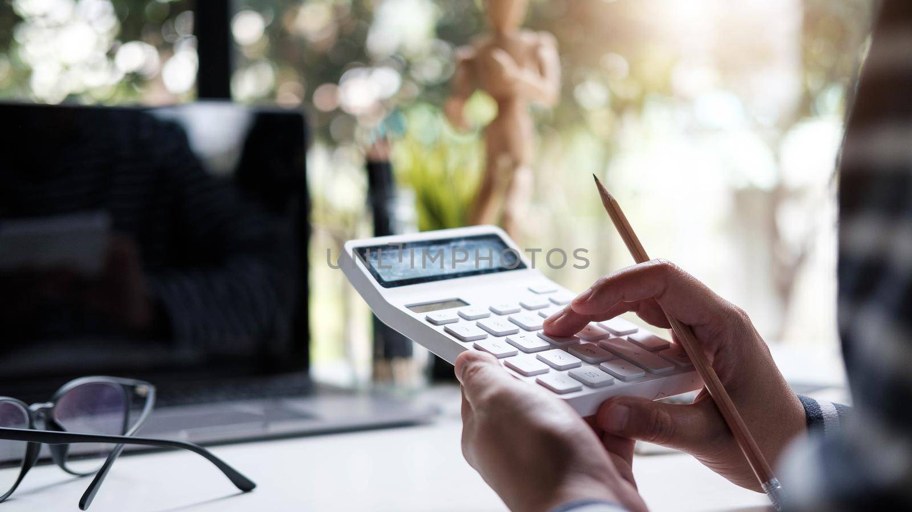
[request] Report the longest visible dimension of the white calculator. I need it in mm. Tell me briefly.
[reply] Looks like 185mm.
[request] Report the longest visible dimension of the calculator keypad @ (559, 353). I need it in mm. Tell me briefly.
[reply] Looks like 127mm.
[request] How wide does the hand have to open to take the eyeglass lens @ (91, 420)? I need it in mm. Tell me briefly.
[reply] Just about 50mm.
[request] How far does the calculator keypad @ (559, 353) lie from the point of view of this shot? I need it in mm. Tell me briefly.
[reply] About 440mm.
